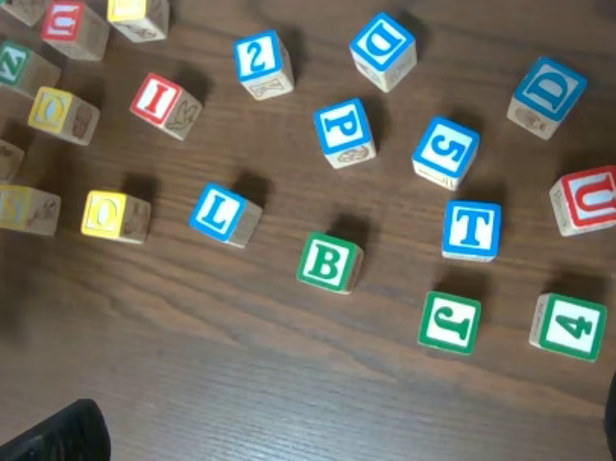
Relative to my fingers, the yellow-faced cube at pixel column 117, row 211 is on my left.
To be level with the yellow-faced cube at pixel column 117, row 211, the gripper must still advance 0.230m.
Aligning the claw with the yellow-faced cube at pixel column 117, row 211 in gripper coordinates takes 0.147m left and 0.042m down.
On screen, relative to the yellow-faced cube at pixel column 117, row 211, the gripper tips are lower.
